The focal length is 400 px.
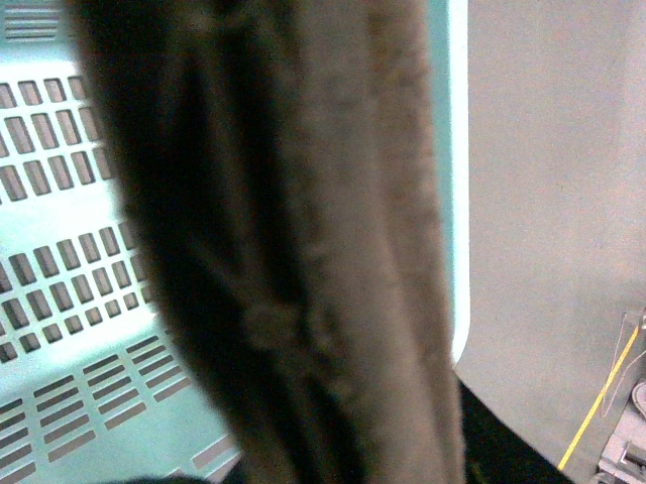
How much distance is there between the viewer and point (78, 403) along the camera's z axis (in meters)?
0.265

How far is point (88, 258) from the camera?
29.0 centimetres

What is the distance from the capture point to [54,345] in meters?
0.286

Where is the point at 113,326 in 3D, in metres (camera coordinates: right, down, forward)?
(-0.160, 0.060, 0.307)

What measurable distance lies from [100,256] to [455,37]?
274mm

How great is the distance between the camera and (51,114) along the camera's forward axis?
259mm

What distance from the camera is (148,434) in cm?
24.2

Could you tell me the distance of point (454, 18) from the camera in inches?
8.03

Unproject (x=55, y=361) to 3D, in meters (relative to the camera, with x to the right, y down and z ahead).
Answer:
(-0.191, 0.081, 0.285)

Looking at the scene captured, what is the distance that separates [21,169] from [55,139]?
28 millimetres

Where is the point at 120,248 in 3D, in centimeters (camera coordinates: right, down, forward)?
(-15.2, 0.1, 30.2)

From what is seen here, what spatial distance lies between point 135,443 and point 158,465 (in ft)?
0.077

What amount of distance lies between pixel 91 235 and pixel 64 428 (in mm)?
128

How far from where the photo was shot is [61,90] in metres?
0.259

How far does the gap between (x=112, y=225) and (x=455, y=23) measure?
0.852 ft

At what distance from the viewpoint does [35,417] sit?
0.257 metres

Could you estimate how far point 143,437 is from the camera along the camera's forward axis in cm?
24.0

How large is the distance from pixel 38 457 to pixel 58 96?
22.2 centimetres
